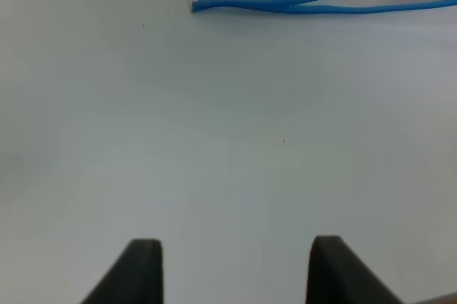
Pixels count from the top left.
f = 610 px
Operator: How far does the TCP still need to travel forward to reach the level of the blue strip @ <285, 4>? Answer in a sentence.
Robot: Counting only the direction the gripper points, the blue strip @ <285, 4> is ahead of the jaw tips by 35.6 cm.
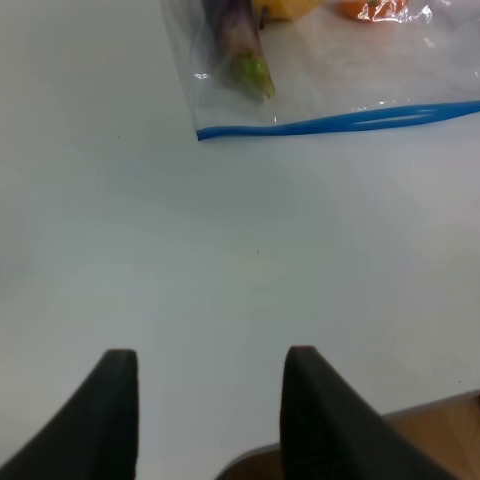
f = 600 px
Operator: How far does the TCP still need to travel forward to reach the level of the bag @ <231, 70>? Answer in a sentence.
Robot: Counting only the direction the gripper points, the bag @ <231, 70> is ahead of the jaw tips by 39.0 cm.
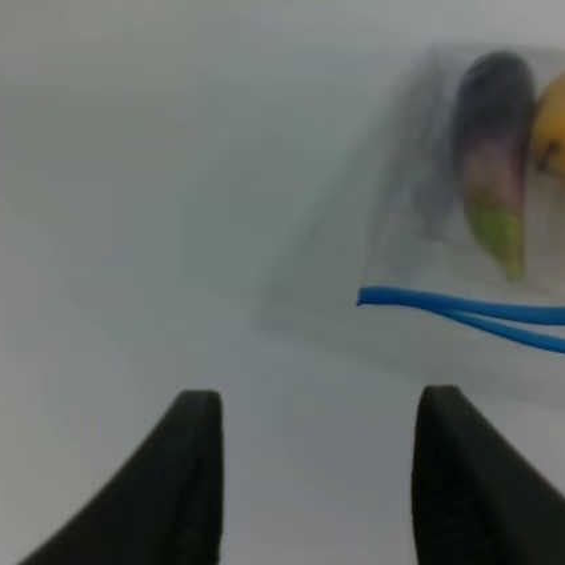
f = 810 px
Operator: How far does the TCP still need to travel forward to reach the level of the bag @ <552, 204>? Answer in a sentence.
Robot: Counting only the direction the gripper points, the bag @ <552, 204> is ahead of the jaw tips by 28.2 cm.
